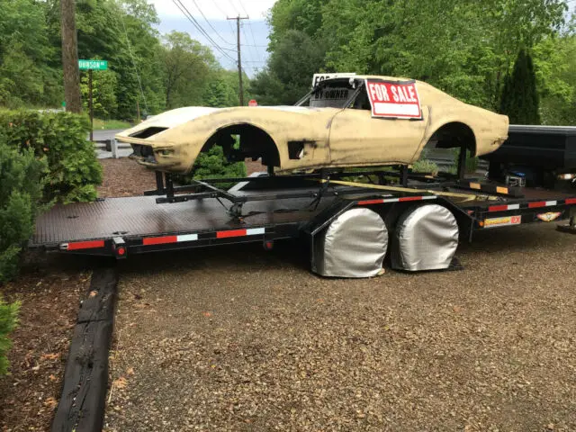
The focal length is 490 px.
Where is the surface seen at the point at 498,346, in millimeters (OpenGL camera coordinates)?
(1673, -1035, -3910)

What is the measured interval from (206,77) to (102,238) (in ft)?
246

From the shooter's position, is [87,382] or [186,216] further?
[186,216]

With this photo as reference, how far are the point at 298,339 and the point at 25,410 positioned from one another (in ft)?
6.35

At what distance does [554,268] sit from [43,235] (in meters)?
5.80

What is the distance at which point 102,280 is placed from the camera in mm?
4859

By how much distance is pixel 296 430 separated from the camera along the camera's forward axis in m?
2.82

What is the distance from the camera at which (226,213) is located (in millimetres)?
5828

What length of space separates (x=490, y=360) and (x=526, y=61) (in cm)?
1294

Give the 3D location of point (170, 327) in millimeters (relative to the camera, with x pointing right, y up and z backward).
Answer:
(-988, -935, -4133)

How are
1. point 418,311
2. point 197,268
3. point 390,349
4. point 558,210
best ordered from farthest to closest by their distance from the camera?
point 558,210 → point 197,268 → point 418,311 → point 390,349

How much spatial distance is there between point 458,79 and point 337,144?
9.74 m

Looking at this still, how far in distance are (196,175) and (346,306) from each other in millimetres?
5881

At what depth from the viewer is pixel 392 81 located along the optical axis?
5.79m

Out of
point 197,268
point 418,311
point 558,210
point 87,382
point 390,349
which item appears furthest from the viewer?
point 558,210

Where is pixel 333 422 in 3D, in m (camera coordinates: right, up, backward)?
(0.27, -1.22, -2.89)

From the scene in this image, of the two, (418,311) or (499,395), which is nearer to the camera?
(499,395)

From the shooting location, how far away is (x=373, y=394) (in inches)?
125

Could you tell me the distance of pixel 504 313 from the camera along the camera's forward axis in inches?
180

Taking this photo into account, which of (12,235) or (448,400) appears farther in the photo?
(12,235)

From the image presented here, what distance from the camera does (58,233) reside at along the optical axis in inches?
191

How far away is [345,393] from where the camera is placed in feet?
10.4

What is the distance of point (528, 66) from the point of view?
14148mm
